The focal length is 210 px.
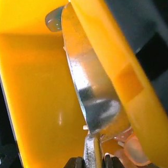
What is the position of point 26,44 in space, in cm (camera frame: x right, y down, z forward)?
(-5.0, -3.4, 18.1)

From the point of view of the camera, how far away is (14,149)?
0.246 meters

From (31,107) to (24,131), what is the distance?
19 millimetres

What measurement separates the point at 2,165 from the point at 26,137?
11.3 cm

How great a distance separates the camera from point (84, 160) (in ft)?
0.267

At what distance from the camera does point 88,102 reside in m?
0.095

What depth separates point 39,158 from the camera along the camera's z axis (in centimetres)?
13.8

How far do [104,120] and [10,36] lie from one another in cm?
12.3

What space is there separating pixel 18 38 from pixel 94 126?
0.120m

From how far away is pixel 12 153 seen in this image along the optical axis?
0.792ft

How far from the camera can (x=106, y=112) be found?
96 millimetres

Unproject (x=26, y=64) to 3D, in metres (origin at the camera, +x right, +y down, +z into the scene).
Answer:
(-0.047, -0.016, 0.171)

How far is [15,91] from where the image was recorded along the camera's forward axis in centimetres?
15.5

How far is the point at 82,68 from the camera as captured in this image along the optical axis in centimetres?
9.9

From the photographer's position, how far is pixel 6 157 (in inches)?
9.27

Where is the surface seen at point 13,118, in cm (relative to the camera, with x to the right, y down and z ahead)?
(-5.0, 2.4, 14.5)
